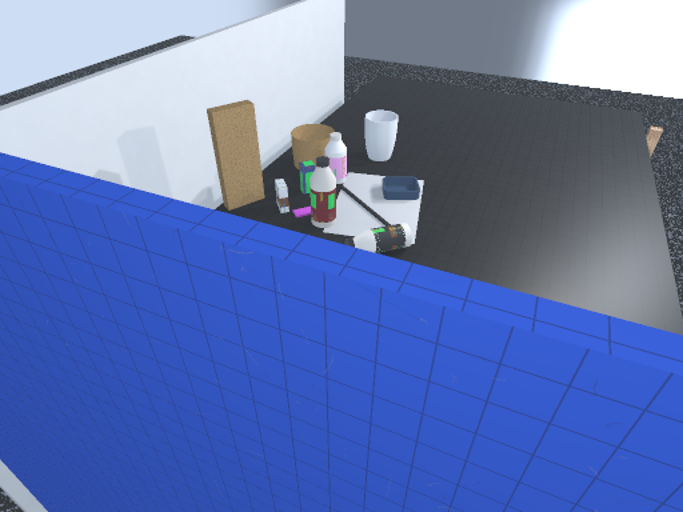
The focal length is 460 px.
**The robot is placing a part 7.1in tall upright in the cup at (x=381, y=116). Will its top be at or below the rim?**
no

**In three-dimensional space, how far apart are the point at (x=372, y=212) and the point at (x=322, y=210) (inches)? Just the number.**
5.7

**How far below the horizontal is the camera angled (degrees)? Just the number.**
38

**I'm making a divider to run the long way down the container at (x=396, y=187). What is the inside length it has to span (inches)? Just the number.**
3.4

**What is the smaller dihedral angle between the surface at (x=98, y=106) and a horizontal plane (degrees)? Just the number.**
90

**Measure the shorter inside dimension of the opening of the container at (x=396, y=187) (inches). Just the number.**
2.8

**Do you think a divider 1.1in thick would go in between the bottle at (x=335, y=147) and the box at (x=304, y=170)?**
yes

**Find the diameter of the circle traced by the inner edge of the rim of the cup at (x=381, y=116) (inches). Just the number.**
3.5

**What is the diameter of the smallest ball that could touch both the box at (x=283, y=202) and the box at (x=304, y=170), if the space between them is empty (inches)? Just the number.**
2.4

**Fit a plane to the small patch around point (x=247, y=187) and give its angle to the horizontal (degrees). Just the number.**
90

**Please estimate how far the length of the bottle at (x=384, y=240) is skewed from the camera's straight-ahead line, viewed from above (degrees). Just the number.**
72

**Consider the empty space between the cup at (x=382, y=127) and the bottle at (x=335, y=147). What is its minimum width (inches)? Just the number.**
4.7

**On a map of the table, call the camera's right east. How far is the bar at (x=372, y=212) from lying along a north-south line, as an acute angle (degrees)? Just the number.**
32

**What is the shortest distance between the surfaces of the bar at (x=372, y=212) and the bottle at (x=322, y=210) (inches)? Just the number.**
3.4

